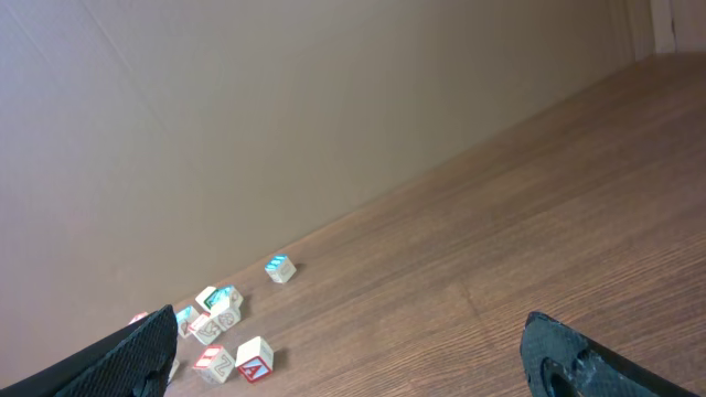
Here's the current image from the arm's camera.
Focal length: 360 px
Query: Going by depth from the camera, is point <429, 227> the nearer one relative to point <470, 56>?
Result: Yes
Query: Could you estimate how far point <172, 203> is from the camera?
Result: 613 mm
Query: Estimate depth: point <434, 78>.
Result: 572 mm
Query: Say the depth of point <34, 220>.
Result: 601 mm
